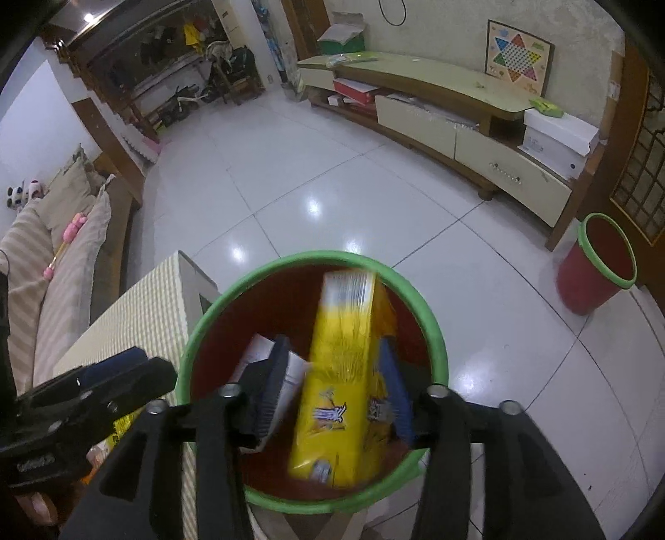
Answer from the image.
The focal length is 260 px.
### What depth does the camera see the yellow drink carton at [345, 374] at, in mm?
Around 135 mm.

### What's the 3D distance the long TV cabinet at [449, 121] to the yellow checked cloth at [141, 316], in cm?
About 106 cm.

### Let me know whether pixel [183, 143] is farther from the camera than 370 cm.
No

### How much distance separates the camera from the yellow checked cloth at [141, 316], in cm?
I'd estimate 31 cm.

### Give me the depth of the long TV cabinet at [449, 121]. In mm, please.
Depth: 738 mm.

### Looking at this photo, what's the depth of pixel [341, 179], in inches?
Depth: 41 in.

